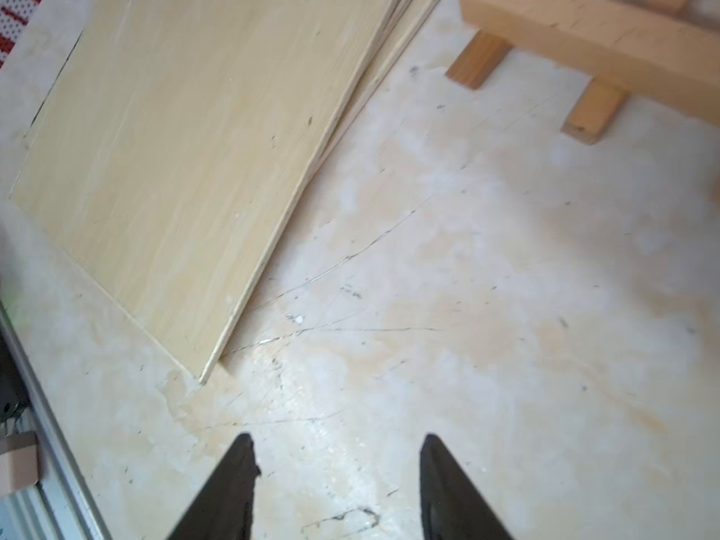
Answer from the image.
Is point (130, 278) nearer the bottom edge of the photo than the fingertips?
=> No.
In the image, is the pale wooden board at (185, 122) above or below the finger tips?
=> Above.
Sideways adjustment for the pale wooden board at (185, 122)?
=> Left: 12.5 cm.
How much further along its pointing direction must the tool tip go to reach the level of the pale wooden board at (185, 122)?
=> 26.7 cm.
